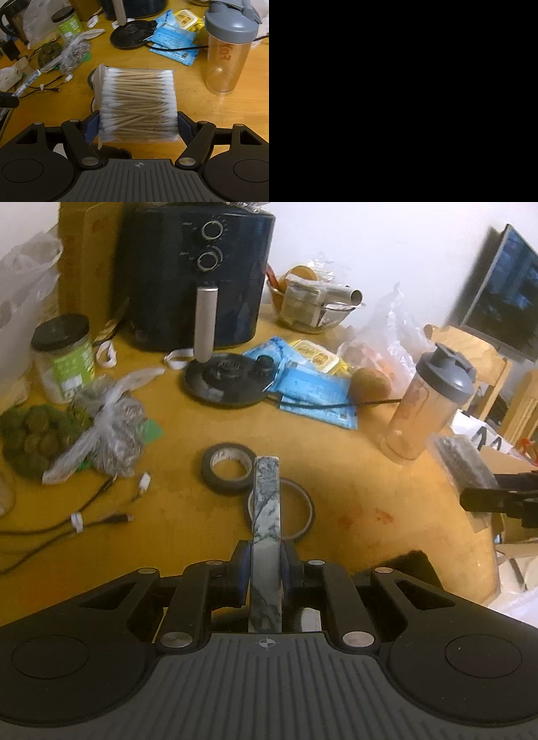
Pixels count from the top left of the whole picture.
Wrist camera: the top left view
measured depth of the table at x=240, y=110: 265 millimeters
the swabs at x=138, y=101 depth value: 130 millimeters
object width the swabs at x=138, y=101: 63 millimeters
